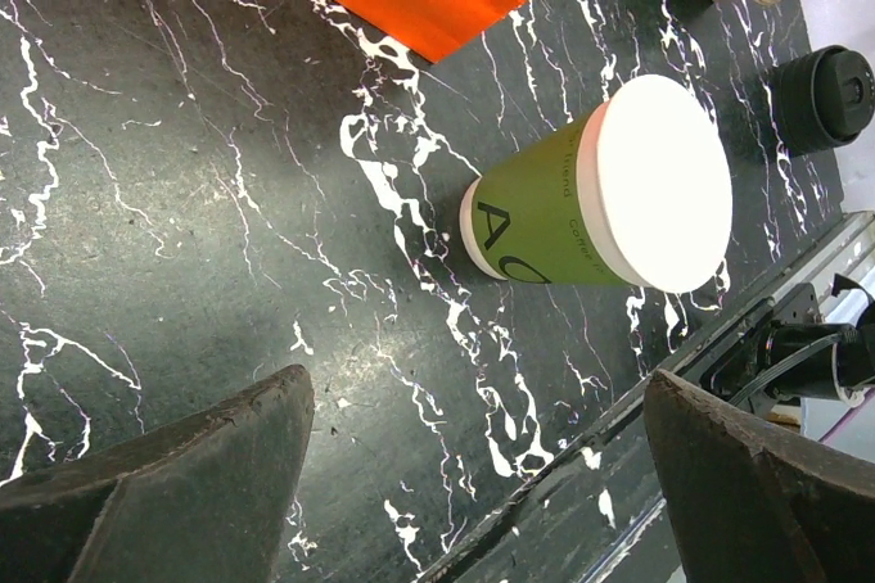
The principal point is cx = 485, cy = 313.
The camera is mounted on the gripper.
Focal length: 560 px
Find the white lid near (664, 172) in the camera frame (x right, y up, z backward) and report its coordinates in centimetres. (7.1, 5.6, -21.9)
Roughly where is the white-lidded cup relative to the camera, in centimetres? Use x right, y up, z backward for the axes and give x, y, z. (4.2, 3.7, -20.3)
